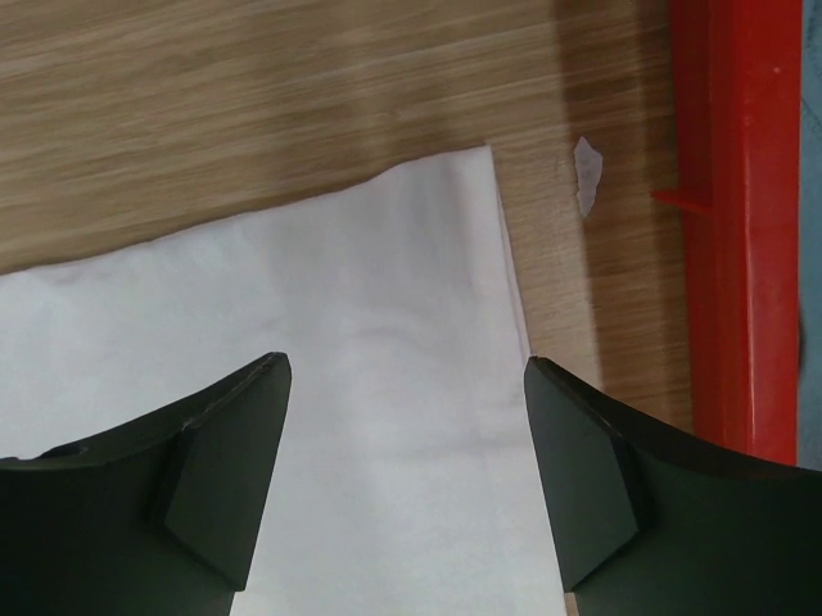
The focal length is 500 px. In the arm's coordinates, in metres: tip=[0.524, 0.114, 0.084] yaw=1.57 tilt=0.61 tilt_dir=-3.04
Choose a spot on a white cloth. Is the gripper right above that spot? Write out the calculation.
White cloth: pixel (406, 506)
Going straight down, the gripper lands at: (416, 309)
Error right in the picture ~ -0.004 m
Error up in the picture ~ -0.099 m
Picture right, in the arm's axes = (cos(yaw), sin(yaw)) = (cos(1.57), sin(1.57)) = (0.001, 1.000)
Picture up, in the arm's axes = (-sin(yaw), cos(yaw)) = (-1.000, 0.001)
Move = error right * picture right + error up * picture up = -0.004 * (0.001, 1.000) + (-0.099) * (-1.000, 0.001) = (0.099, -0.004) m
Target = tip + move = (0.524, 0.114) + (0.099, -0.004) = (0.623, 0.110) m
Length of the move = sqrt(0.099**2 + (-0.004)**2) = 0.099 m
Lined up (within 0.02 m)? 0.099 >= 0.02, so no
